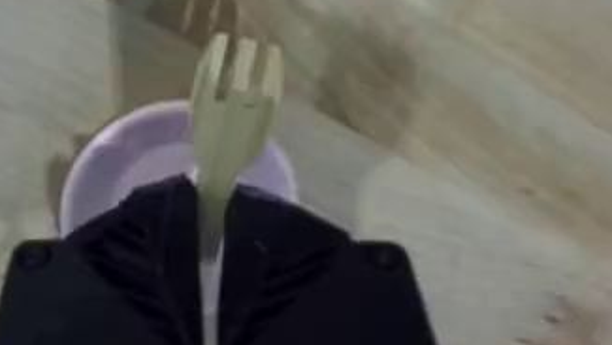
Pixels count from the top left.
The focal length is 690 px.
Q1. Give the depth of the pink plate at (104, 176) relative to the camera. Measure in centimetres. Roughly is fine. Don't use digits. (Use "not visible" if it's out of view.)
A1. twenty-two centimetres

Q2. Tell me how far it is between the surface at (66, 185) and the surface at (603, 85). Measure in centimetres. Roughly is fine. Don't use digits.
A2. twenty centimetres

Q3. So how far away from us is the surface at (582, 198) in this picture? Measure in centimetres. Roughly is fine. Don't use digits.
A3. twenty-nine centimetres

